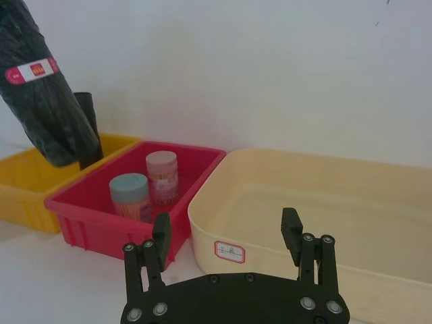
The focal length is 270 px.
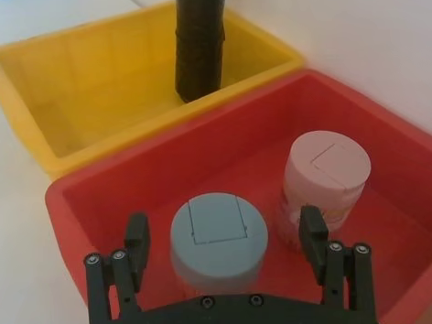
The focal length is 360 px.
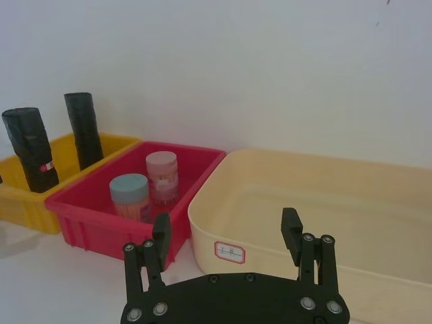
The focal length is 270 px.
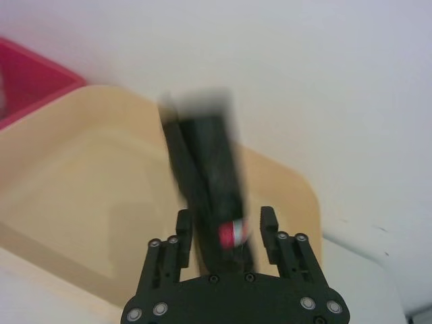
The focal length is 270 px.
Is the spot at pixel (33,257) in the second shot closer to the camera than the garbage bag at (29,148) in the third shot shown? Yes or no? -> yes
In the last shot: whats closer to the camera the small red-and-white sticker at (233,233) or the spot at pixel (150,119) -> the small red-and-white sticker at (233,233)
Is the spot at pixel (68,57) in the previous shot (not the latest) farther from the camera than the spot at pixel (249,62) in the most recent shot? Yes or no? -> yes
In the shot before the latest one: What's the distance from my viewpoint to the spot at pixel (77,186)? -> approximately 371 millimetres
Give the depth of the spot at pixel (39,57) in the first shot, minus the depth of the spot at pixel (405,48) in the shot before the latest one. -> -167 millimetres
